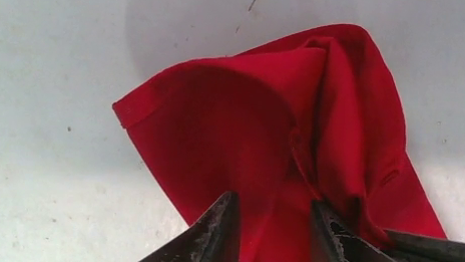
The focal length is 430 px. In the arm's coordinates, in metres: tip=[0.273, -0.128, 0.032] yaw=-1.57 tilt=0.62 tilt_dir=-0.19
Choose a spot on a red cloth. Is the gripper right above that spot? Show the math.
Red cloth: pixel (269, 122)
Going straight down, the gripper lands at: (267, 198)
Error right in the image ≈ 0.000 m
Error up in the image ≈ 0.030 m
Image right, in the arm's axes = (cos(yaw), sin(yaw)) = (cos(-1.57), sin(-1.57)) = (0.001, -1.000)
Image up, in the arm's axes = (-sin(yaw), cos(yaw)) = (1.000, 0.001)
Move = error right × image right + error up × image up = 0.000 × (0.001, -1.000) + 0.030 × (1.000, 0.001) = (0.030, 0.000) m
New position = tip + move = (0.273, -0.128) + (0.030, 0.000) = (0.303, -0.128) m
Distance to move = √(0.030² + 0.000²) = 0.030 m
Lined up (within 0.02 m)? 0.030 ≥ 0.02, so no
